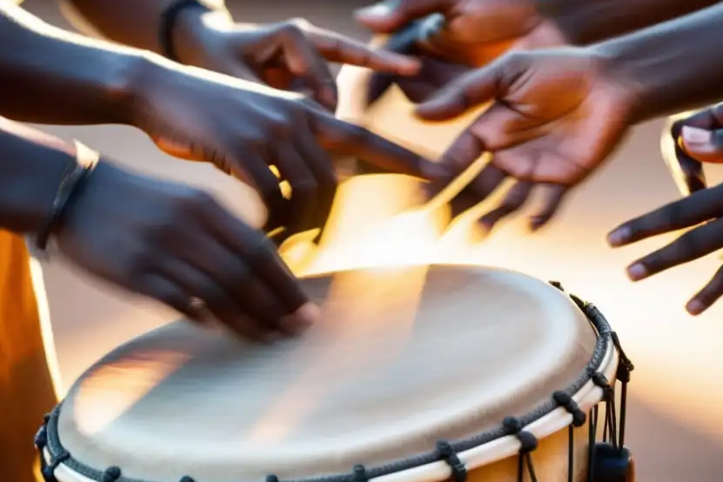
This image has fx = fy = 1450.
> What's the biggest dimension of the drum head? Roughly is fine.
~31 centimeters
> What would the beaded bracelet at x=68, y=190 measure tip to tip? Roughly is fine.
~6 centimeters
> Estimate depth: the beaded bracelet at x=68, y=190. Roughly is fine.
~82 centimeters
